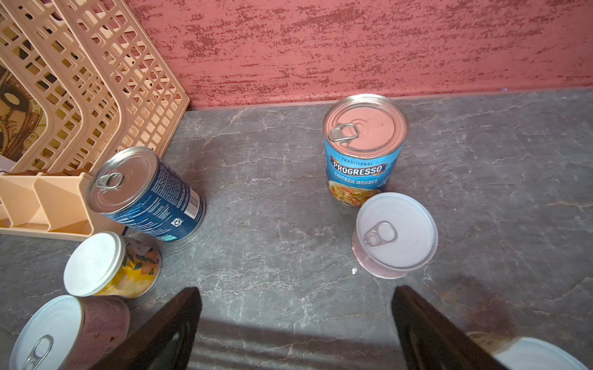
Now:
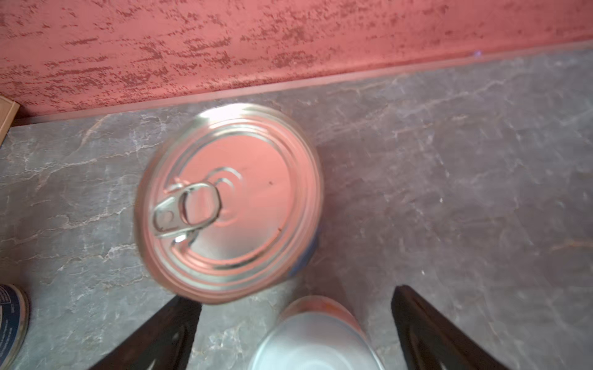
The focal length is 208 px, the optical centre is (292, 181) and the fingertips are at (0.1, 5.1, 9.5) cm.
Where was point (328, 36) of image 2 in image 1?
[396, 71]
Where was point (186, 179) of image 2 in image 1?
[342, 122]
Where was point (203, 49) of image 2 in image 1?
[315, 74]
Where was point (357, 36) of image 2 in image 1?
[415, 72]
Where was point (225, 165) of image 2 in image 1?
[359, 118]
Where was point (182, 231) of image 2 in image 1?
[343, 138]
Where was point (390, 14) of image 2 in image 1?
[440, 60]
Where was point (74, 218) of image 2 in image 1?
[228, 162]
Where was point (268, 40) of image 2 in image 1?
[356, 71]
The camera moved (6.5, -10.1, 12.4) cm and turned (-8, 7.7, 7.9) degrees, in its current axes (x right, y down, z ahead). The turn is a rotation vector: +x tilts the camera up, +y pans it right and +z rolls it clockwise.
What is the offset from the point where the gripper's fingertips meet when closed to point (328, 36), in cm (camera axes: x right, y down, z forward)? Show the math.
Match in image 1: (396, 71)
Lens distortion: small
Corrected for the turn = (396, 71) rotated by (8, -7.7, -7.9) degrees = (353, 26)
Shift in x = 353 - 328 = 25 px
Pixels from centre = 353 - 292 = 61 px
Depth = (focal length · move right - pixels from centre · move ahead) / shift = (208 · 6.5 - 61 · 12.4) / 25 = (1352 - 756.4) / 25 = 595.6 / 25 = 23.8 cm
Right of the camera ≈ 4.1 cm
Down from the camera ≈ -15.5 cm
From the fingertips = (right, down, depth) - fingertips = (4.1, -15.5, 23.8) - (0.1, 5.1, 9.5) = (4.0, -20.6, 14.3) cm
Between the fingers? no
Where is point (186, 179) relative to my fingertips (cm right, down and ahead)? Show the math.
Match in image 1: (342, 122)
Lens distortion: small
Corrected for the turn = (342, 122) rotated by (8, -7.7, -7.9) degrees = (304, 86)
Shift in x = 304 - 186 = 118 px
Pixels from centre = 304 - 292 = 12 px
Depth = (focal length · move right - pixels from centre · move ahead) / shift = (208 · 6.5 - 12 · 12.4) / 118 = (1352 - 148.8) / 118 = 1203.2 / 118 = 10.2 cm
Right of the camera = (x - centre x) · depth / focal length = (186 - 292) · 10.2 / 208 = -5.2 cm
Down from the camera = (y - centre y) · depth / focal length = (179 - 181) · 10.2 / 208 = -0.1 cm
From the fingertips = (right, down, depth) - fingertips = (-5.2, -0.1, 10.2) - (0.1, 5.1, 9.5) = (-5.3, -5.2, 0.7) cm
Between the fingers? no
